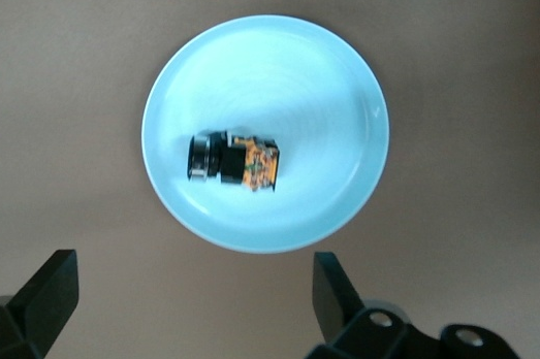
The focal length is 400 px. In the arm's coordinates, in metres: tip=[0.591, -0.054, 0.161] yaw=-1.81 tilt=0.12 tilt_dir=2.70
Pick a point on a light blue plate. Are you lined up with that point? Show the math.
Light blue plate: pixel (275, 76)
Spot straight below the gripper: (210, 170)
Gap right in the picture ≈ 0.049 m
Gap up in the picture ≈ 0.065 m
Picture right, in the arm's axes = (cos(yaw), sin(yaw)) = (cos(-1.81), sin(-1.81)) = (-0.237, -0.972)
Picture up, in the arm's axes = (-sin(yaw), cos(yaw)) = (0.972, -0.237)
Move = gap right * picture right + gap up * picture up = 0.049 * (-0.237, -0.972) + 0.065 * (0.972, -0.237) = (0.052, -0.063) m
New position = tip + move = (0.591, -0.054) + (0.052, -0.063) = (0.643, -0.117) m
Length of the move = sqrt(0.052^2 + (-0.063)^2) = 0.082 m
Lined up (within 0.02 m)? 0.082 >= 0.02, so no
